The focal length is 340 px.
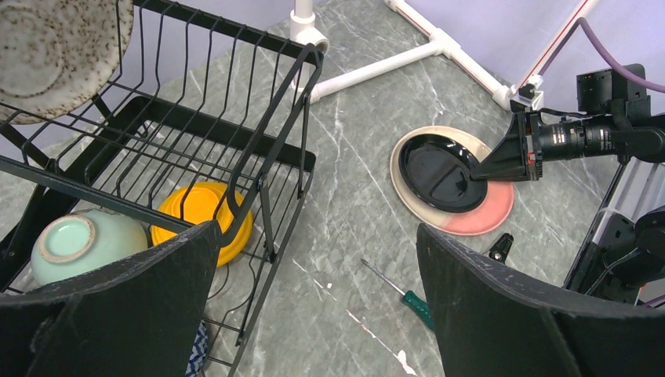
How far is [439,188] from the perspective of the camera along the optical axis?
1.749 ft

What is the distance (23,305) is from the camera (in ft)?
0.181

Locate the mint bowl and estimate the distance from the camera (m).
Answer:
(74, 239), 0.358 m

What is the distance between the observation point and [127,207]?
0.713ft

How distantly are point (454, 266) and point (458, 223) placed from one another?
446mm

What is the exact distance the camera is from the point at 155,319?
0.095 meters

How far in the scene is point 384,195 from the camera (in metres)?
0.537

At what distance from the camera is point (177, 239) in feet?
0.385

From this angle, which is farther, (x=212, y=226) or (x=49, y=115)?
(x=49, y=115)

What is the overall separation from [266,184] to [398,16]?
27.36 inches

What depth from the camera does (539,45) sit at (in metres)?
0.661

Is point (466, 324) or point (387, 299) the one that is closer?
point (466, 324)

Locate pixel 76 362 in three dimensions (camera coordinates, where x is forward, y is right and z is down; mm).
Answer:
(67, -51, 34)

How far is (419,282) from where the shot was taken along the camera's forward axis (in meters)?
0.473

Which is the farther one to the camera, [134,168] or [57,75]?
[134,168]

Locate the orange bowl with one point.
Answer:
[205,216]

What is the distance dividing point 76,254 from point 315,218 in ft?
0.945

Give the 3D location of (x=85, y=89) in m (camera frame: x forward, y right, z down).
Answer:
(0.310, -0.228, -0.093)

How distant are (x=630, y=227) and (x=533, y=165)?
0.752ft
